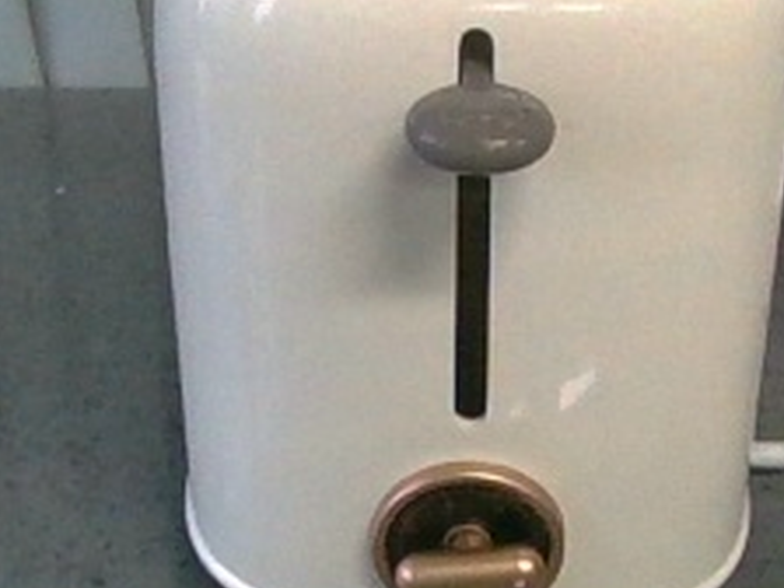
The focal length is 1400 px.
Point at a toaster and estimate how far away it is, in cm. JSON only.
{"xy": [477, 106], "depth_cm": 22.2}
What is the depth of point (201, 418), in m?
0.292
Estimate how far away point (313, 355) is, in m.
0.268
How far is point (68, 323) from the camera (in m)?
0.444
